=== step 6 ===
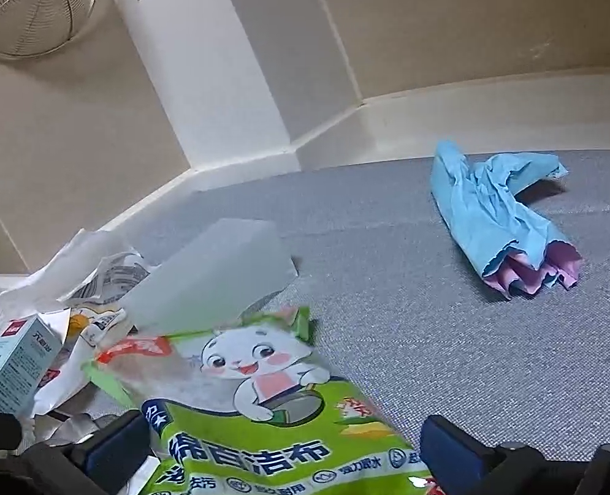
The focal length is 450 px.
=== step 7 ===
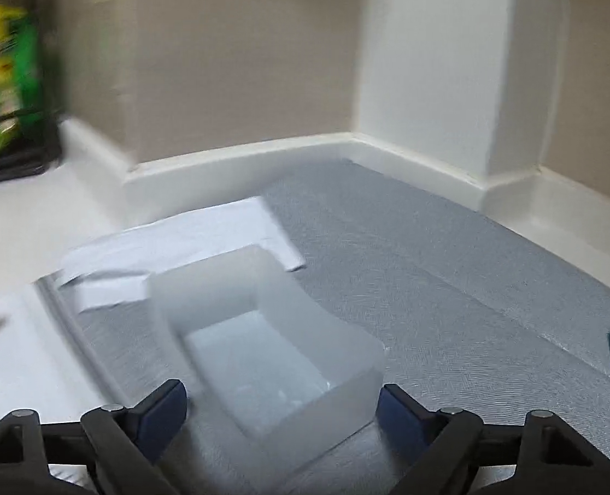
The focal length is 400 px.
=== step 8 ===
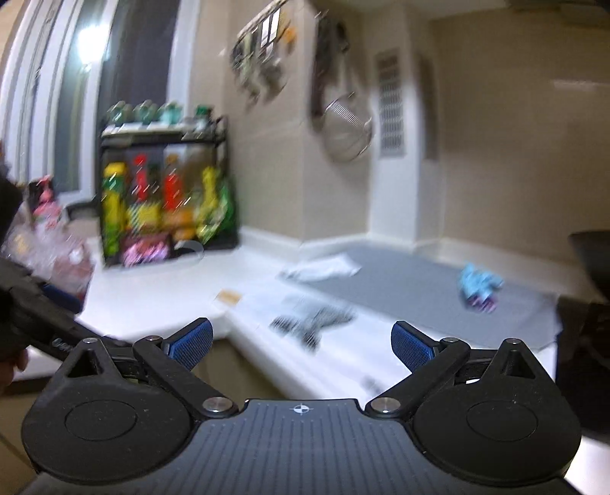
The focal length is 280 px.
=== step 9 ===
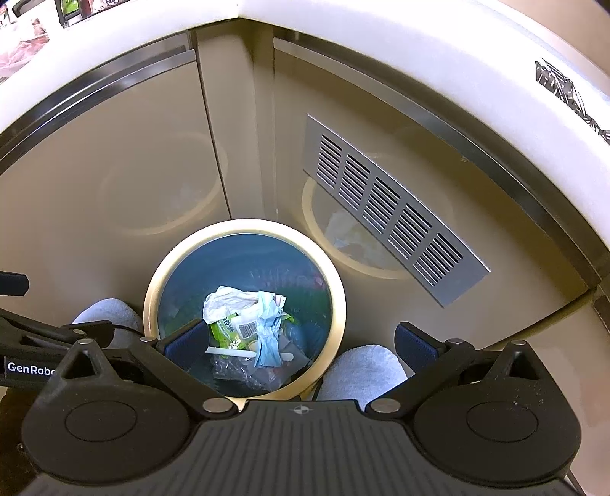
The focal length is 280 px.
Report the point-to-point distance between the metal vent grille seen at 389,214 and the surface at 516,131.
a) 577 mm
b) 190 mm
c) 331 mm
b
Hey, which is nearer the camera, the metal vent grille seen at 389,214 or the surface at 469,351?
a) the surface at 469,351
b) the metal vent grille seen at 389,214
a
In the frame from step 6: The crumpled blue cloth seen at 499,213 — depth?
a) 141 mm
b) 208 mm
b
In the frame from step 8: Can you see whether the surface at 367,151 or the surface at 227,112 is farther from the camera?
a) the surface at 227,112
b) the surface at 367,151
a
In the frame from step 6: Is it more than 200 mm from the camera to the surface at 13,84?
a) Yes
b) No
a
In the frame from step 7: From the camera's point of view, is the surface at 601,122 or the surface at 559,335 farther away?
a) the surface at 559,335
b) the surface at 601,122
b
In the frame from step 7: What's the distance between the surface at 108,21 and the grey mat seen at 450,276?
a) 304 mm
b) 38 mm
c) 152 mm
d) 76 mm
a
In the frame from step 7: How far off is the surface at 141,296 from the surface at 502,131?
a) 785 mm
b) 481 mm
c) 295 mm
c
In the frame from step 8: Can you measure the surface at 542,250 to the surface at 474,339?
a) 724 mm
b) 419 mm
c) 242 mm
b
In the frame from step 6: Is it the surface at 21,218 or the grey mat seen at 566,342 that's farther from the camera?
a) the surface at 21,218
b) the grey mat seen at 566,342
a
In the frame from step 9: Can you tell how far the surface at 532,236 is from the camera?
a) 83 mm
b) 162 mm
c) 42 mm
b
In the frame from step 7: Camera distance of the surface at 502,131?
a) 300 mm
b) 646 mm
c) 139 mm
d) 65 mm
a
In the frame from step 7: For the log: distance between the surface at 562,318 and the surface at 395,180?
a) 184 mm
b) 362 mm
a
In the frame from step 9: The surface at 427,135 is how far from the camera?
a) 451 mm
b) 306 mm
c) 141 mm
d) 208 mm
d
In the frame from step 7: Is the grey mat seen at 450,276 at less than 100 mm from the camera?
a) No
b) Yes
a
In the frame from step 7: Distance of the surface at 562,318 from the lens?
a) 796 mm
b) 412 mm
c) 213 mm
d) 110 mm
c
